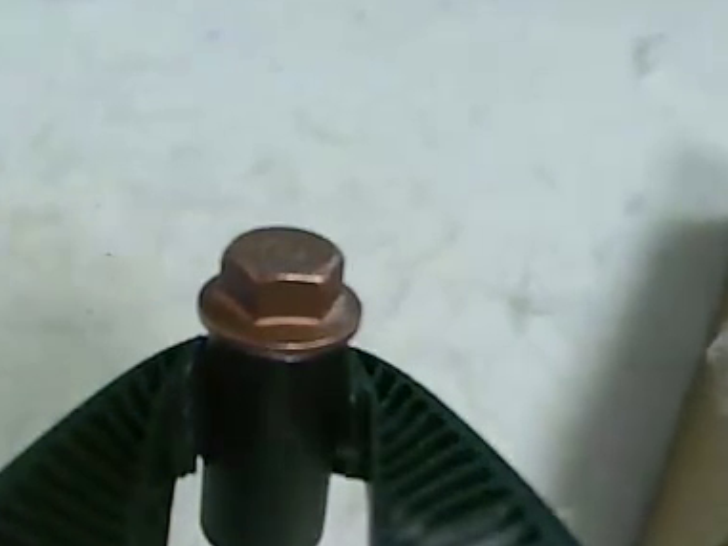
Query: In three-dimensional space, how far apart are the spot at pixel x=535, y=140 and the spot at pixel x=520, y=262, in millimeters? Use a full sentence.
Result: The estimated distance from the spot at pixel x=520, y=262 to the spot at pixel x=535, y=140 is 53 millimeters.
Query: ok so the spot at pixel x=289, y=153 and the spot at pixel x=314, y=291, which one is further away from the camera in this shot
Use a full sentence.
Result: Of the spot at pixel x=289, y=153 and the spot at pixel x=314, y=291, the one farther from the camera is the spot at pixel x=289, y=153.
Query: Distance, the spot at pixel x=300, y=445 to the spot at pixel x=289, y=153, in millimeters? Use a full sentence.
Result: In the real scene, the spot at pixel x=300, y=445 and the spot at pixel x=289, y=153 are separated by 166 millimeters, point to point.
Query: What depth does the camera see the spot at pixel x=520, y=262 at, in millimeters? Use a full sentence.
Result: Relative to the camera, the spot at pixel x=520, y=262 sits at a depth of 269 millimeters.
Query: Tell me which of the spot at pixel x=535, y=140 and the spot at pixel x=688, y=380 sits nearer to the lens. Use a full sentence.
Result: The spot at pixel x=535, y=140 and the spot at pixel x=688, y=380 differ in depth, and the closer of them is the spot at pixel x=688, y=380.
Query: Give me the range from the camera to the spot at pixel x=73, y=441. (Unit: millimeters) Use a full sentence.
Result: The spot at pixel x=73, y=441 has a depth from the camera of 104 millimeters.
Query: What is the true 3D distance from the spot at pixel x=73, y=441 to the spot at pixel x=314, y=291, in millimeters? Use a full sentence.
Result: A string stretched from the spot at pixel x=73, y=441 to the spot at pixel x=314, y=291 would measure 36 millimeters.
Query: What's the range from the camera to the spot at pixel x=300, y=445, in millimeters? Use a full sentence.
Result: From the look of it, the spot at pixel x=300, y=445 is 121 millimeters from the camera.
